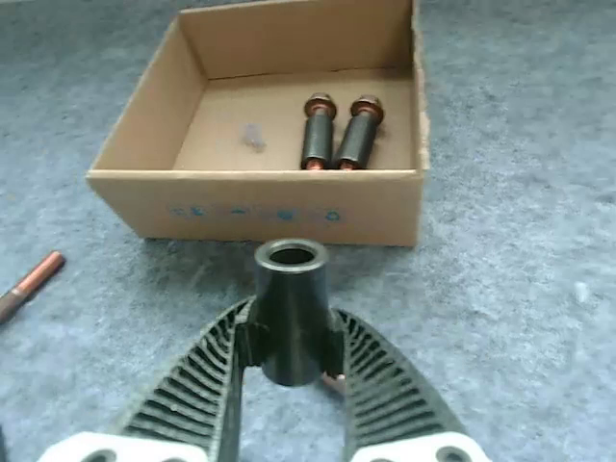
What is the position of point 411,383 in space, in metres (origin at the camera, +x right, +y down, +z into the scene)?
(0.019, 0.032, 0.091)

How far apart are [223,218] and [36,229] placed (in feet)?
0.445

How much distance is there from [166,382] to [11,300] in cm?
18.8

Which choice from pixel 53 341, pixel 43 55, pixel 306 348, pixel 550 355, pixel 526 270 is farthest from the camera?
pixel 43 55

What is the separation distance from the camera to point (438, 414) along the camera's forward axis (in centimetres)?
8.3

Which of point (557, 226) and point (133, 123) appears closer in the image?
point (557, 226)

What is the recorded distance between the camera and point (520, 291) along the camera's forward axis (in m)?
0.191

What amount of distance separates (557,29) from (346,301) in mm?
241

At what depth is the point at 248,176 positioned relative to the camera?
18.4cm

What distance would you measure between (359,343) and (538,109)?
212 millimetres

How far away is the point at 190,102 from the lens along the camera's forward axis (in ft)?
0.964

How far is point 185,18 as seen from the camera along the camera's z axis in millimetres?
285

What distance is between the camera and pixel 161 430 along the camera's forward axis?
0.078m

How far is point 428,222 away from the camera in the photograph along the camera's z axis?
0.219 metres

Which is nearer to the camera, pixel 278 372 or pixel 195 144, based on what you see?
pixel 278 372

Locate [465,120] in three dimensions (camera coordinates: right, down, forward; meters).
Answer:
(0.086, -0.065, 0.257)

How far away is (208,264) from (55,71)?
0.272m

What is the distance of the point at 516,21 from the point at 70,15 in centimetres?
41.4

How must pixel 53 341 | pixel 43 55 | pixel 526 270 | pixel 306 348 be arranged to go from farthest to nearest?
pixel 43 55
pixel 53 341
pixel 526 270
pixel 306 348

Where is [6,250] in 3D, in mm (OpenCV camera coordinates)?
(-186, 11, 259)

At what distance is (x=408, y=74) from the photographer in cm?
28.8

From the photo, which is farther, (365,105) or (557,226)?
(365,105)

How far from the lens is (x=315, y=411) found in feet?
0.578
